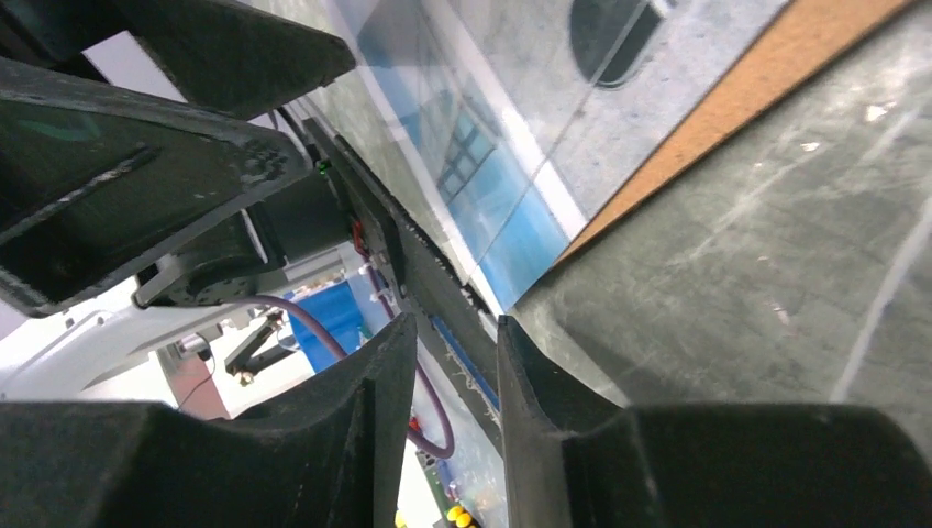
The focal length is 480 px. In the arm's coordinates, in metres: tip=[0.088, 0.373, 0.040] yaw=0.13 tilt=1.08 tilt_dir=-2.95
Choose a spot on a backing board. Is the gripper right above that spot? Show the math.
Backing board: pixel (747, 99)
Going straight down, the gripper lands at: (511, 296)
Offset right in the image ≈ 0.038 m
Offset up in the image ≈ 0.094 m
Image right, in the arm's axes = (cos(yaw), sin(yaw)) = (cos(0.13), sin(0.13)) = (0.992, 0.130)
Image up, in the arm's axes = (-sin(yaw), cos(yaw)) = (-0.130, 0.992)
Move = offset right * image right + offset up * image up = 0.038 * (0.992, 0.130) + 0.094 * (-0.130, 0.992) = (0.025, 0.098) m
Goal = tip + move = (0.088, 0.373) + (0.025, 0.098) = (0.113, 0.471) m
Distance to move = sqrt(0.025^2 + 0.098^2) = 0.101 m
Lined up (within 0.02 m)? 0.101 >= 0.02, so no
